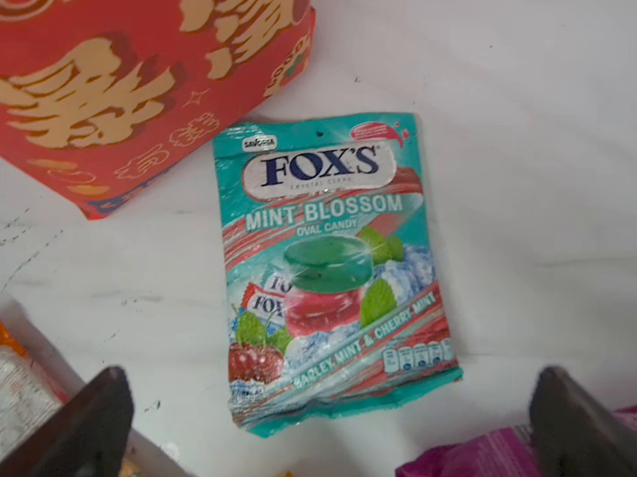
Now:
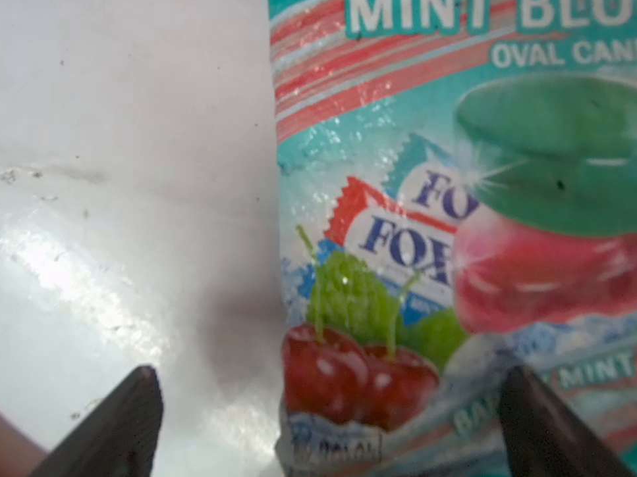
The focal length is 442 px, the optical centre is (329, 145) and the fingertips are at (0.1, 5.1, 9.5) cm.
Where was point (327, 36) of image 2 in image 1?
[240, 232]
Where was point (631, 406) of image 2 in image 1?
[365, 367]
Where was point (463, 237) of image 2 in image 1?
[287, 298]
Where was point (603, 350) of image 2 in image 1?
[347, 340]
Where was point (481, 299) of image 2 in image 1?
[294, 321]
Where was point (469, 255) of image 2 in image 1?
[289, 305]
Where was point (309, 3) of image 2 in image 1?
[233, 221]
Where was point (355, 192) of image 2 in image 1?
[251, 287]
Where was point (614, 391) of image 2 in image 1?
[356, 360]
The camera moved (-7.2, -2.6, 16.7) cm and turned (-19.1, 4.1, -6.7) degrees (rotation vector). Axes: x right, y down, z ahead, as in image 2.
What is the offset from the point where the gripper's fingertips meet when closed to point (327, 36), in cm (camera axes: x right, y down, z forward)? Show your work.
Match in image 1: (240, 232)
Lens distortion: small
With the camera's turn undone = (240, 232) rotated by (19.1, -4.1, 6.7) degrees = (206, 71)
Shift in x = 206 - 327 = -121 px
Pixels from centre = 206 - 329 = -123 px
Depth = (focal length · move right - pixels from centre · move ahead) / shift = (442 · (-7.2) - (-123) · 16.7) / (-121) = (-3182.4 - (-2054.1)) / (-121) = -1128.3 / (-121) = 9.3 cm
Right of the camera = (x - centre x) · depth / focal length = (327 - 329) · 9.3 / 442 = 0.0 cm
Down from the camera = (y - centre y) · depth / focal length = (36 - 145) · 9.3 / 442 = -2.3 cm
Offset = (right, down, depth) - fingertips = (0.0, -2.3, 9.3) - (0.1, 5.1, 9.5) = (-0.1, -7.4, -0.2) cm
Would closing now pinch that exact spot? no
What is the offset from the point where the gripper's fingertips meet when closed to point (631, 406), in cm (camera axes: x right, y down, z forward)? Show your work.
Match in image 1: (365, 367)
Lens distortion: small
With the camera's turn undone = (365, 367) rotated by (19.1, -4.1, 6.7) degrees = (316, 204)
Shift in x = 316 - 631 = -315 px
Pixels from centre = 316 - 329 = -13 px
Depth = (focal length · move right - pixels from centre · move ahead) / shift = (442 · (-7.2) - (-13) · 16.7) / (-315) = (-3182.4 - (-217.1)) / (-315) = -2965.3 / (-315) = 9.4 cm
Right of the camera ≈ 6.4 cm
Down from the camera ≈ 5.2 cm
Offset = (right, down, depth) - fingertips = (6.4, 5.2, 9.4) - (0.1, 5.1, 9.5) = (6.3, 0.1, -0.1) cm
Would closing now pinch that exact spot? no
